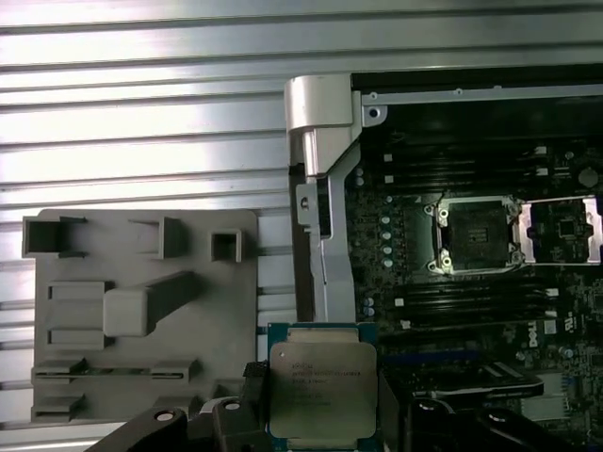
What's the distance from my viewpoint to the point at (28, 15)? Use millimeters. 378 millimeters.
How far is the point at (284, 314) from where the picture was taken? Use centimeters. 37.8 centimeters.
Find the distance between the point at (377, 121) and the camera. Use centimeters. 21.5 centimeters.
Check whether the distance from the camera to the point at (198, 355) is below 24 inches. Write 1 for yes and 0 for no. 1
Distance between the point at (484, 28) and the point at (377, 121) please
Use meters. 0.271 meters.
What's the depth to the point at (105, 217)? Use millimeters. 372 millimeters.
